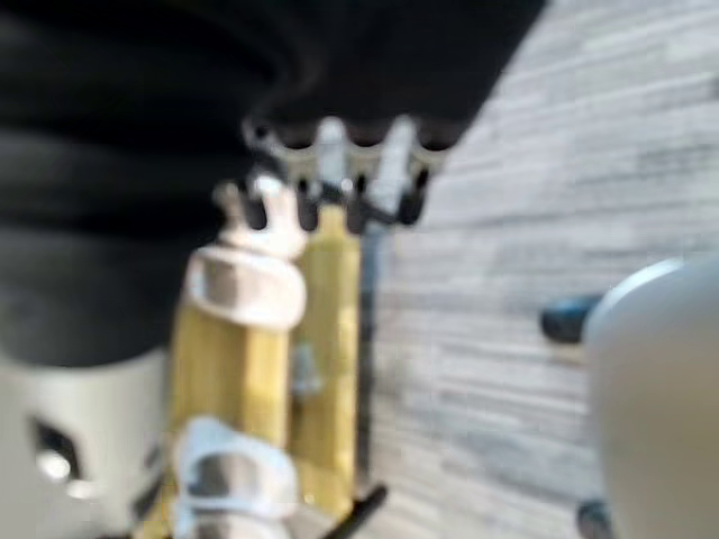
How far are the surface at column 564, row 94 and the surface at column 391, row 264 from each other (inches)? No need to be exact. 15
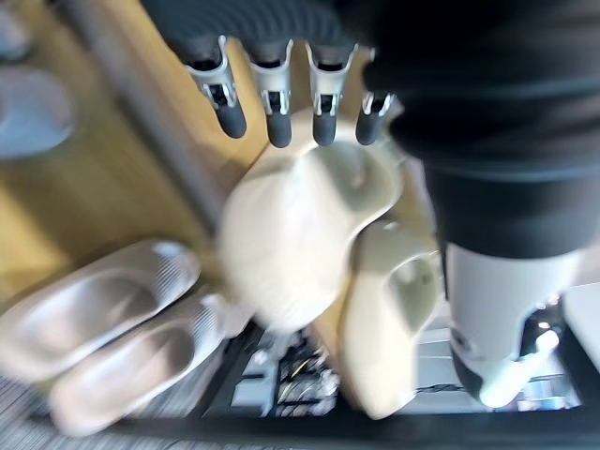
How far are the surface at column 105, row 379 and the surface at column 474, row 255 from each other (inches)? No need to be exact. 17
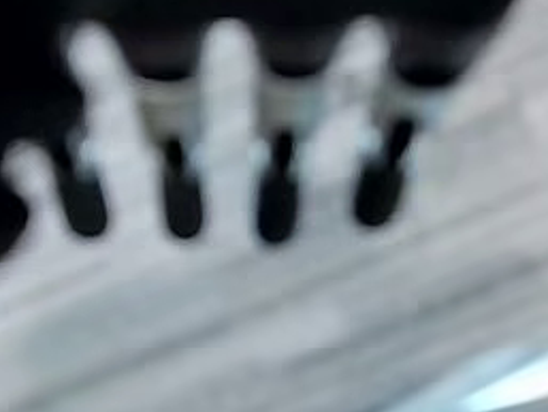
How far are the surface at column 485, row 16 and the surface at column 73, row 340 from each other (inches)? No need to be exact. 23
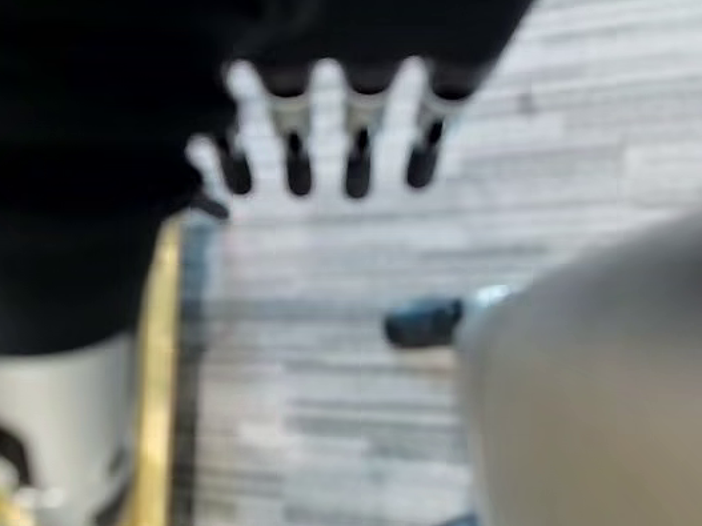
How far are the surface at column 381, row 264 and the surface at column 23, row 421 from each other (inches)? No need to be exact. 22
